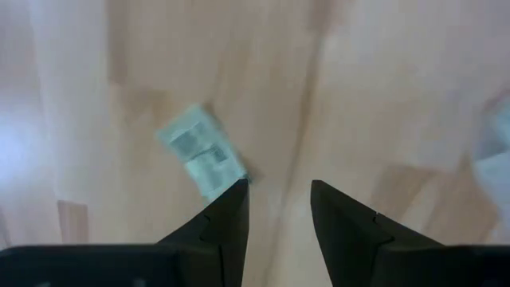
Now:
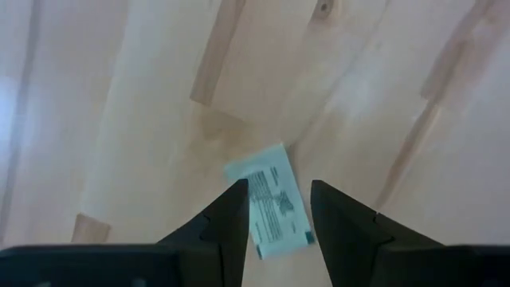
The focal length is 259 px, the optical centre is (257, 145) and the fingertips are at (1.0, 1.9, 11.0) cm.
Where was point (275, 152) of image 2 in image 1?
[196, 111]
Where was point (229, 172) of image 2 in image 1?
[162, 138]
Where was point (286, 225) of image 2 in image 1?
[223, 172]
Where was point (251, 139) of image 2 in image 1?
[172, 105]
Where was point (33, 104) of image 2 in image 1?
out of view
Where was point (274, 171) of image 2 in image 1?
[200, 127]
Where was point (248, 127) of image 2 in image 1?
[166, 95]
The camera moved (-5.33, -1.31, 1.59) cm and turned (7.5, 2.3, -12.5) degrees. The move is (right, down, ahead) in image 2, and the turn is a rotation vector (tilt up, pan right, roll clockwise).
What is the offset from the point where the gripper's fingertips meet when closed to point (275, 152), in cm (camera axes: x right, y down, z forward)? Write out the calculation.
Match in image 1: (196, 111)
Lens distortion: small
Without the rotation = (196, 111) rotated by (-7.5, -2.3, 12.5) degrees = (191, 131)
Disparity in x = 191 - 275 = -84 px
Pixels from centre = 191 - 257 = -66 px
Depth = (focal length * move right - pixels from centre * move ahead) / disparity = (259 * (-5.33) - (-66) * 1.59) / (-84) = (-1380.47 - (-104.94)) / (-84) = -1275.53 / (-84) = 15.2 cm
Right of the camera = (x - centre x) * depth / focal length = (275 - 257) * 15.2 / 259 = 1.1 cm
Down from the camera = (y - centre y) * depth / focal length = (152 - 145) * 15.2 / 259 = 0.4 cm
From the fingertips = (right, down, depth) - fingertips = (1.1, 0.4, 15.2) - (1.0, 1.9, 11.0) = (0.1, -1.5, 4.2) cm
Would the fingertips close on that exact spot? no
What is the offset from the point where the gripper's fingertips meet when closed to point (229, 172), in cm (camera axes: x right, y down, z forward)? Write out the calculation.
Match in image 1: (162, 138)
Lens distortion: small
Without the rotation = (162, 138) rotated by (-7.5, -2.3, 12.5) degrees = (150, 150)
Disparity in x = 150 - 229 = -79 px
Pixels from centre = 150 - 257 = -107 px
Depth = (focal length * move right - pixels from centre * move ahead) / disparity = (259 * (-5.33) - (-107) * 1.59) / (-79) = (-1380.47 - (-170.13)) / (-79) = -1210.34 / (-79) = 15.3 cm
Right of the camera = (x - centre x) * depth / focal length = (229 - 257) * 15.3 / 259 = -1.7 cm
Down from the camera = (y - centre y) * depth / focal length = (172 - 145) * 15.3 / 259 = 1.6 cm
From the fingertips = (right, down, depth) - fingertips = (-1.7, 1.6, 15.3) - (1.0, 1.9, 11.0) = (-2.7, -0.3, 4.3) cm
Would the fingertips close on that exact spot? no
